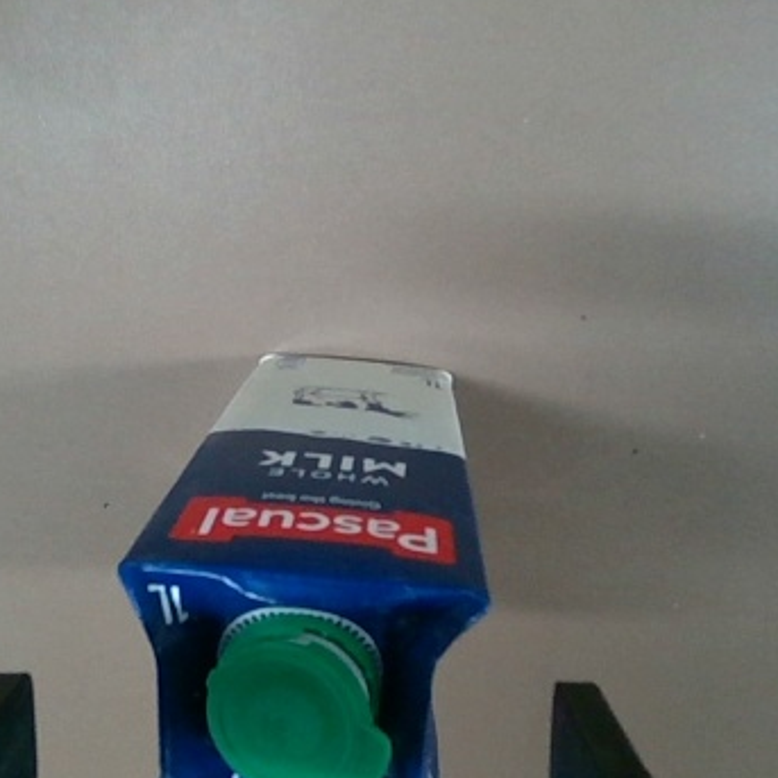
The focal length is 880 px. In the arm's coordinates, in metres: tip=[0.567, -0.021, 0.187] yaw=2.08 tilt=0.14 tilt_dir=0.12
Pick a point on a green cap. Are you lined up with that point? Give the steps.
Green cap: pixel (293, 683)
Where the gripper would land: (294, 729)
Gap right in the image ≈ 0.002 m
Gap up in the image ≈ 0.015 m
Image right, in the arm's axes = (cos(yaw), sin(yaw)) = (cos(2.08), sin(2.08)) = (-0.487, 0.873)
Image up, in the arm's axes = (-sin(yaw), cos(yaw)) = (-0.873, -0.487)
Move = gap right × image right + gap up × image up = 0.002 × (-0.487, 0.873) + 0.015 × (-0.873, -0.487) = (-0.014, -0.006) m
Goal = tip + move = (0.567, -0.021) + (-0.014, -0.006) = (0.553, -0.027) m
Length of the move = √((-0.014)² + (-0.006)²) = 0.015 m
Lined up (within 0.02 m)? 0.015 < 0.02, so yes
